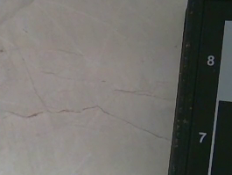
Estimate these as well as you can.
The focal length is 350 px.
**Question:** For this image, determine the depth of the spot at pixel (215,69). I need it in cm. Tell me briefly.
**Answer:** Estimated at 18.3 cm.

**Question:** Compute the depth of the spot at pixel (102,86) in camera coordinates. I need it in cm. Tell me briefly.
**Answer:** About 23.4 cm from the camera.

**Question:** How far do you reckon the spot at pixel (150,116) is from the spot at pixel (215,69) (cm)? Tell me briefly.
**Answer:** Best guess: 6.0 cm.

